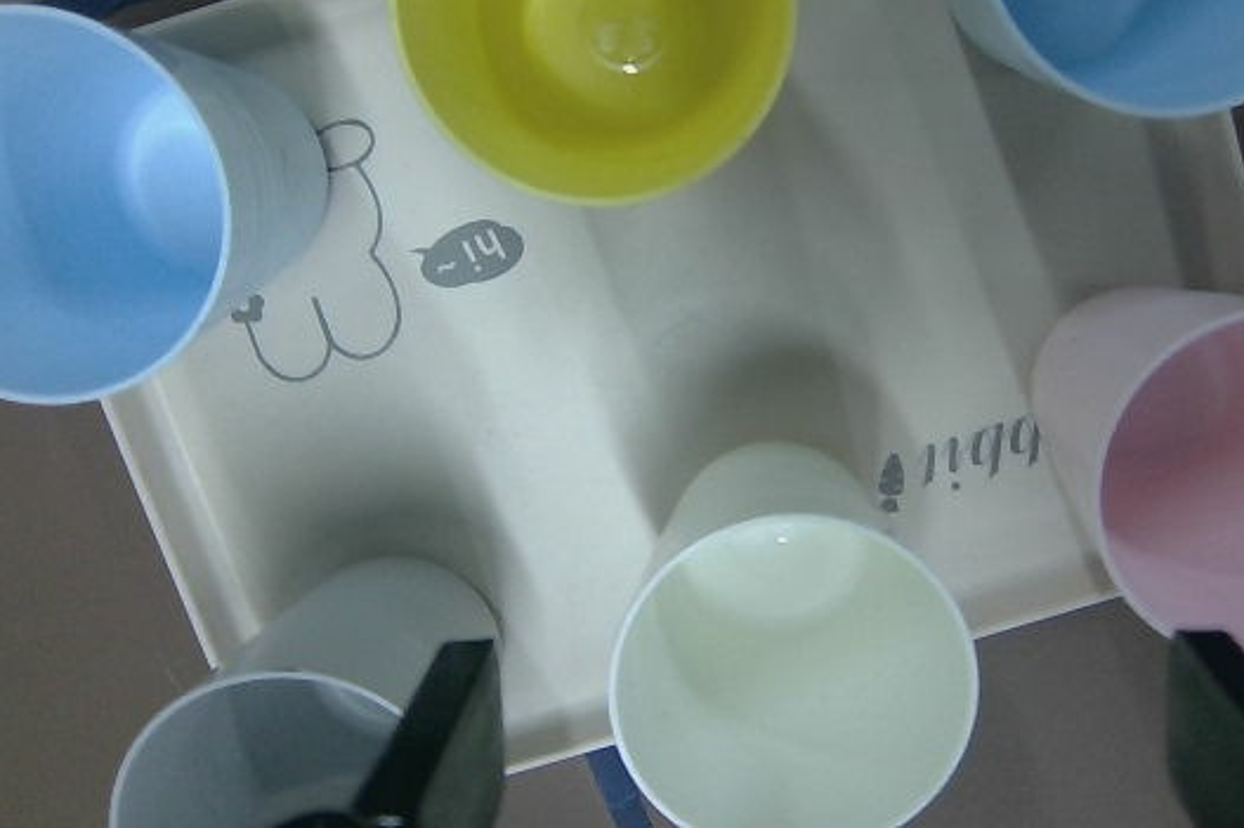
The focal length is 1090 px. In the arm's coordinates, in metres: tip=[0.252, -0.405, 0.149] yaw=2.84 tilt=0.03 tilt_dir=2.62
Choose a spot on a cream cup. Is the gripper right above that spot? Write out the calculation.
Cream cup: at (789, 664)
Where the gripper would land: (795, 494)
Error right in the picture ≈ 0.001 m
Error up in the picture ≈ -0.067 m
Picture right, in the arm's axes = (cos(yaw), sin(yaw)) = (cos(2.84), sin(2.84)) = (-0.955, 0.297)
Picture up, in the arm's axes = (-sin(yaw), cos(yaw)) = (-0.297, -0.955)
Move = error right * picture right + error up * picture up = 0.001 * (-0.955, 0.297) + (-0.067) * (-0.297, -0.955) = (0.019, 0.064) m
New position = tip + move = (0.252, -0.405) + (0.019, 0.064) = (0.271, -0.341) m
Distance to move = sqrt(0.019^2 + 0.064^2) = 0.067 m
Lined up (within 0.02 m)? 0.067 >= 0.02, so no
